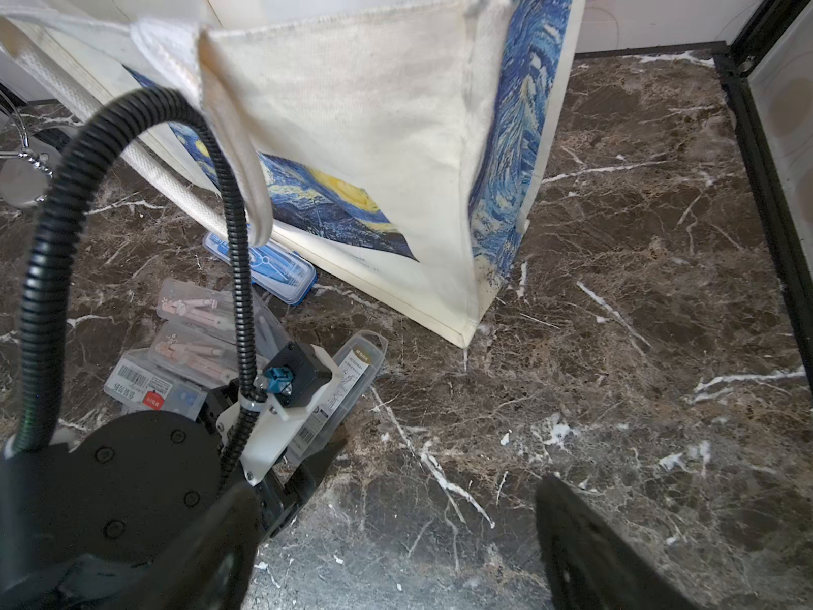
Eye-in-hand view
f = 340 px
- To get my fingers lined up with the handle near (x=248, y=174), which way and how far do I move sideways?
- left 67 millimeters
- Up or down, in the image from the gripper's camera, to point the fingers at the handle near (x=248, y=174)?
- up
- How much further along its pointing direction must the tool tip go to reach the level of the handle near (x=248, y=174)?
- 96 millimeters
